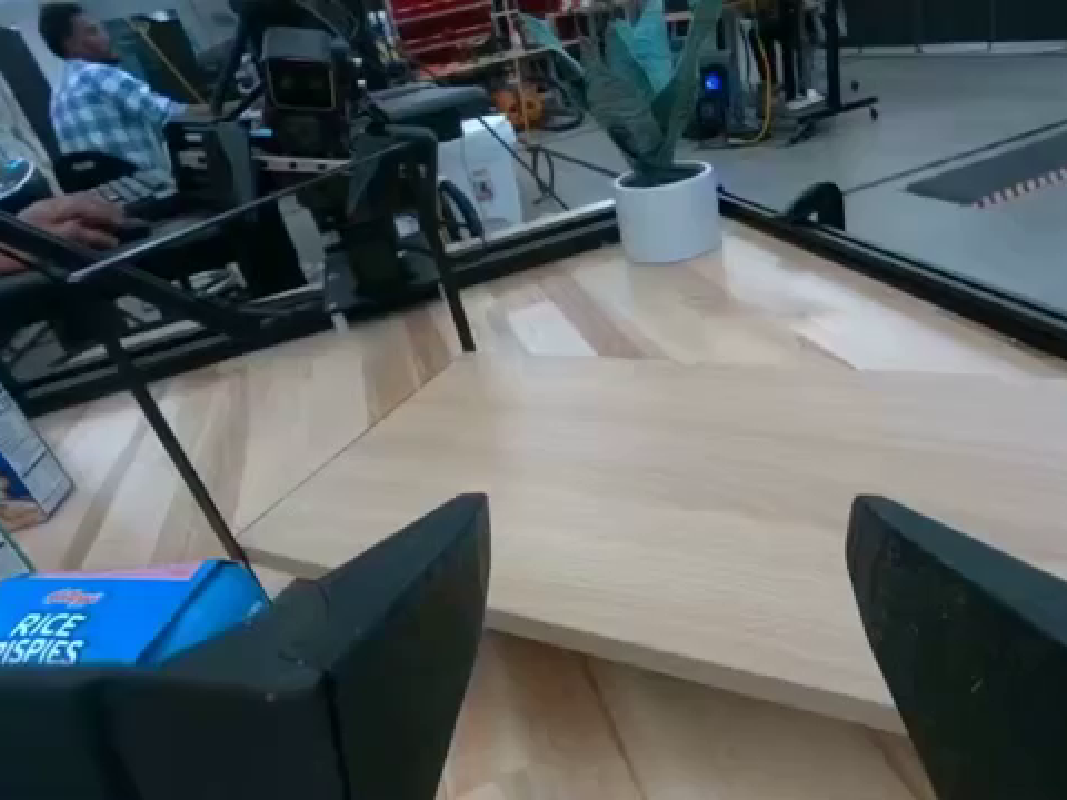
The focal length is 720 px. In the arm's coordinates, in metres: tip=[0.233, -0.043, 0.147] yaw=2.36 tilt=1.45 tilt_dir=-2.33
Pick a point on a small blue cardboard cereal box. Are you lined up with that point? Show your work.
Small blue cardboard cereal box: pixel (67, 618)
Where the gripper would land, going straight down: below the picture
Offset right in the picture ≈ -0.159 m
Offset up in the picture ≈ 0.048 m
Picture right, in the arm's axes = (cos(yaw), sin(yaw)) = (cos(2.36), sin(2.36)) = (-0.710, 0.704)
Picture up, in the arm's axes = (-sin(yaw), cos(yaw)) = (-0.704, -0.710)
Move = offset right × picture right + offset up × picture up = -0.159 × (-0.710, 0.704) + 0.048 × (-0.704, -0.710) = (0.079, -0.146) m
Goal = tip + move = (0.233, -0.043) + (0.079, -0.146) = (0.312, -0.189) m
Distance to move = √(0.079² + (-0.146)²) = 0.166 m
Lined up (within 0.02 m)? 0.166 ≥ 0.02, so no
